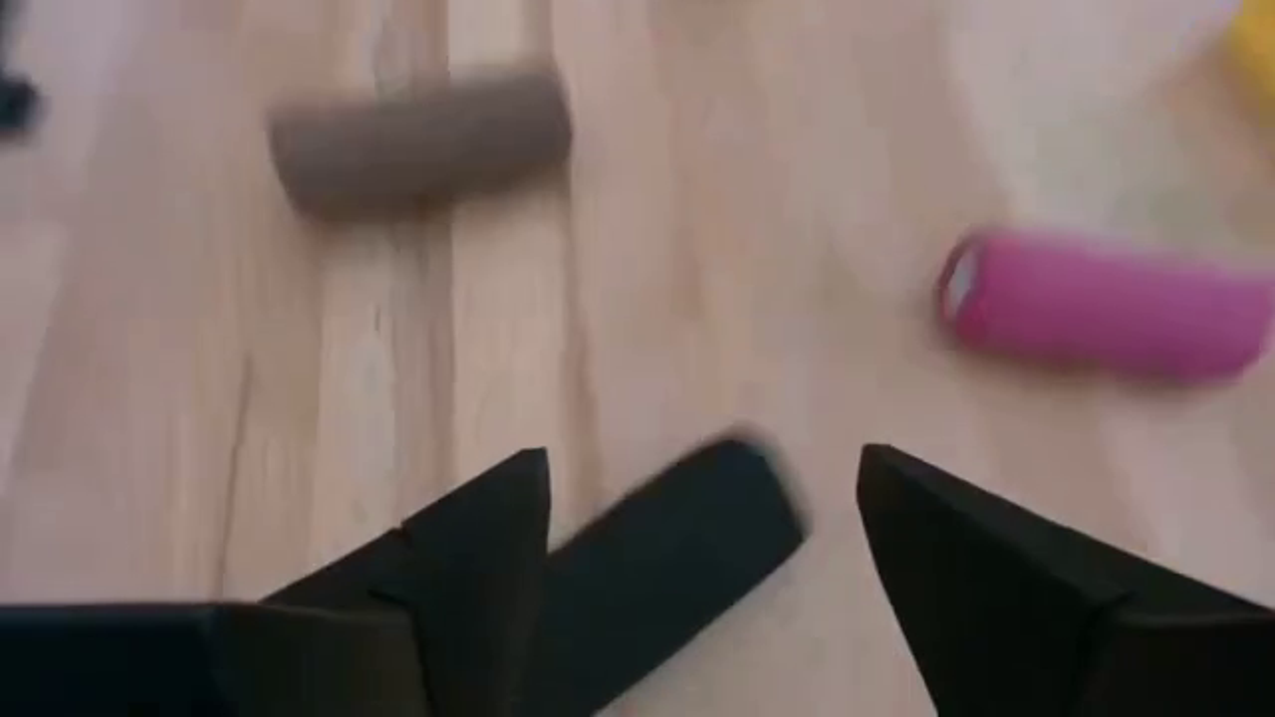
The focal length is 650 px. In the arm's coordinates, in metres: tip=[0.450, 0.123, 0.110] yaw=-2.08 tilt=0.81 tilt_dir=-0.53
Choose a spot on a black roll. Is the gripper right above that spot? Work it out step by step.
Black roll: at (668, 554)
Where the gripper would land: (672, 549)
Error right in the image: about -0.001 m
Error up in the image: about -0.002 m
Image right, in the arm's axes = (cos(yaw), sin(yaw)) = (cos(-2.08), sin(-2.08)) = (-0.487, -0.873)
Image up, in the arm's axes = (-sin(yaw), cos(yaw)) = (0.873, -0.487)
Move = error right * image right + error up * image up = -0.001 * (-0.487, -0.873) + (-0.002) * (0.873, -0.487) = (-0.001, 0.002) m
New position = tip + move = (0.450, 0.123) + (-0.001, 0.002) = (0.449, 0.125) m
Distance to move = sqrt((-0.001)^2 + 0.002^2) = 0.002 m
Lined up (within 0.02 m)? 0.002 < 0.02, so yes
